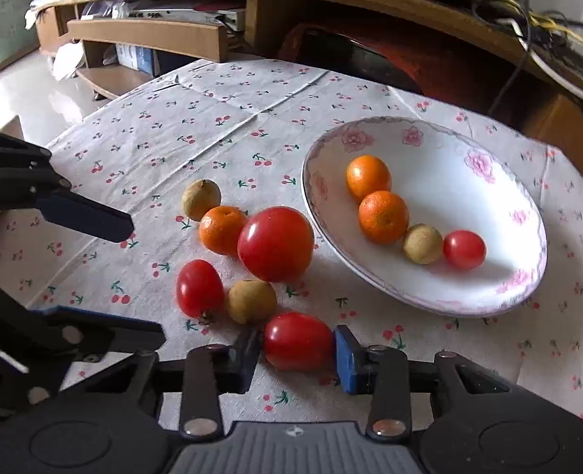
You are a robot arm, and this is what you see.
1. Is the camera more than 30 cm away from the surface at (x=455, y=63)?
yes
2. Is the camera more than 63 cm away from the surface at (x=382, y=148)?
no
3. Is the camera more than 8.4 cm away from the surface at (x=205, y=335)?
yes
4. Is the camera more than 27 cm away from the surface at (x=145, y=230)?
no
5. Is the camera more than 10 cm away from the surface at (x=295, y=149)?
yes
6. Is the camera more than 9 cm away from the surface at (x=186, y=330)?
yes
